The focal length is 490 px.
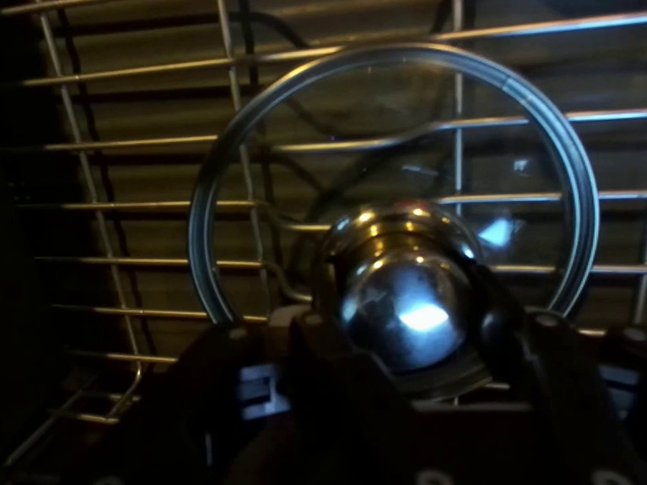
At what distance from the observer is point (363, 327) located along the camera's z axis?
6.03 inches

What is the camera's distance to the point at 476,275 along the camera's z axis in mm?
157

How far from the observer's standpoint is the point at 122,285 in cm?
27.5

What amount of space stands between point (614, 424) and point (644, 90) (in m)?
0.155

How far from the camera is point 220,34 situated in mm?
216

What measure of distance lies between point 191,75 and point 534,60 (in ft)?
0.475

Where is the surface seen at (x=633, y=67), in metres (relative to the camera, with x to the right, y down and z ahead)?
(0.115, -0.065, 0.188)

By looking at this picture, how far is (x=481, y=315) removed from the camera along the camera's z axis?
150mm

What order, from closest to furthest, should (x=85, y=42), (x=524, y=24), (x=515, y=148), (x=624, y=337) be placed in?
(x=624, y=337) < (x=524, y=24) < (x=515, y=148) < (x=85, y=42)

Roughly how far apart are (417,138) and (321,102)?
45 mm

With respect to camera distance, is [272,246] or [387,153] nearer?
[387,153]

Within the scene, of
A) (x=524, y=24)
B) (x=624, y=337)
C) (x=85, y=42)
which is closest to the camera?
(x=624, y=337)

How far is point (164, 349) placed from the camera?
0.947ft

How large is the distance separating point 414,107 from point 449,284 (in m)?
0.091

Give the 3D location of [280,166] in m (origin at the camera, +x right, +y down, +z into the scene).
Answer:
(-0.020, -0.036, 0.234)

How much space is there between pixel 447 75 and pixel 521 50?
28mm

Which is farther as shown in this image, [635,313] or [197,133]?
[197,133]

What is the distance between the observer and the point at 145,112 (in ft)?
0.776

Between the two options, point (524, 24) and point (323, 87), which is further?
point (323, 87)

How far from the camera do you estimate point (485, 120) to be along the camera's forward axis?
0.197 m

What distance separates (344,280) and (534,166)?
0.106 metres

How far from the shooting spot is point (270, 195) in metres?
0.241

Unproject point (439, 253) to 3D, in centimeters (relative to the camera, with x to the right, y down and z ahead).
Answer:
(3.6, 0.3, 15.6)
